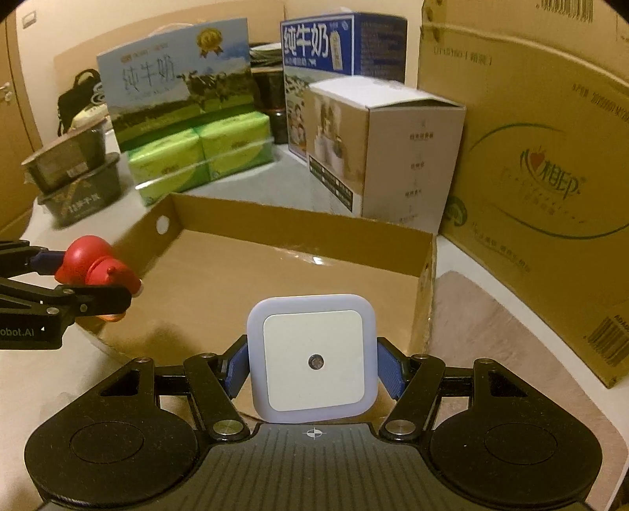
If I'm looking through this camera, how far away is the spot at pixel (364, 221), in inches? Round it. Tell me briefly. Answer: The depth of the spot at pixel (364, 221) is 11 inches.
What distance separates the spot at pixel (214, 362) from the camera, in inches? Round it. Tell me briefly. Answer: Seen from the camera, the spot at pixel (214, 362) lies at a depth of 4 inches.
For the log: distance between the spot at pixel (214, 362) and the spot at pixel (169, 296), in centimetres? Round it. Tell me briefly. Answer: Straight-line distance, the spot at pixel (214, 362) to the spot at pixel (169, 296): 25 centimetres.
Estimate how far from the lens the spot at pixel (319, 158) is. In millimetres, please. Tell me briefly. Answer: Relative to the camera, the spot at pixel (319, 158) sits at a depth of 324 millimetres.
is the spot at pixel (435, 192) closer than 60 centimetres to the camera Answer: yes
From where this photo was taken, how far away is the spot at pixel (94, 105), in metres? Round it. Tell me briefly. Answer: The distance between the lens and the spot at pixel (94, 105) is 0.74 metres.
